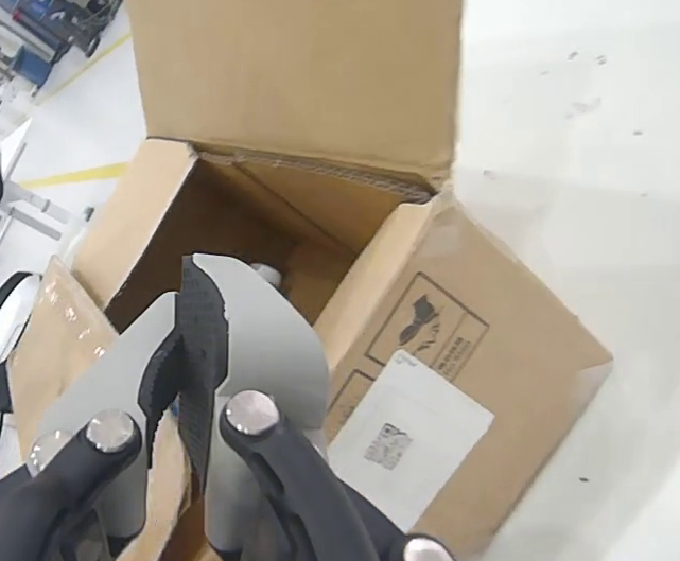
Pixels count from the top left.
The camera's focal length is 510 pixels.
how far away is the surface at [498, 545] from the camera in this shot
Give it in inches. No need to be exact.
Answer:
roughly 11 inches
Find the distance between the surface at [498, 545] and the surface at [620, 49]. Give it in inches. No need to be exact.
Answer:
roughly 12 inches
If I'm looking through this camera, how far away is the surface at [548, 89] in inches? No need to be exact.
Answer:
roughly 15 inches
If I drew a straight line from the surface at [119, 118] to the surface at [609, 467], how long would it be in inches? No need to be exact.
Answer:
roughly 139 inches
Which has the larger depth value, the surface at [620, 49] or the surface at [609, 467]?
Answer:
the surface at [620, 49]
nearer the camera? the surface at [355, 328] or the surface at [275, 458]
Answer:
the surface at [275, 458]
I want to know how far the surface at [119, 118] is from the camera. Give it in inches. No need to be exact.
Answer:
roughly 126 inches
